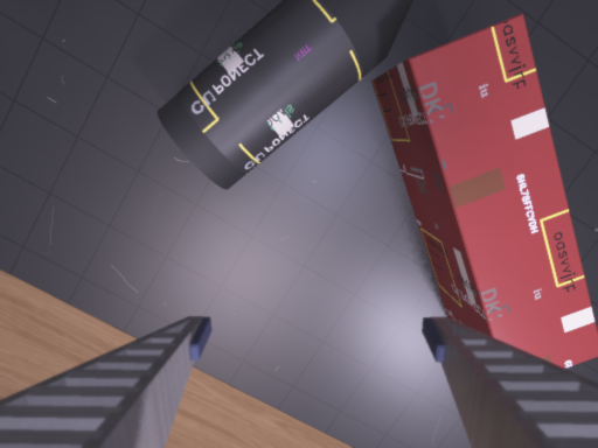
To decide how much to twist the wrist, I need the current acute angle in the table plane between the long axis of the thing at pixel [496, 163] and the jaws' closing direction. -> About 70 degrees
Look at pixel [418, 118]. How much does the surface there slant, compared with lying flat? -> About 90 degrees
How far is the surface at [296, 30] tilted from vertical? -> About 71 degrees
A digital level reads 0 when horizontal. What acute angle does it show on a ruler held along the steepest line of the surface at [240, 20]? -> About 0 degrees
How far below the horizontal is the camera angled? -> About 77 degrees
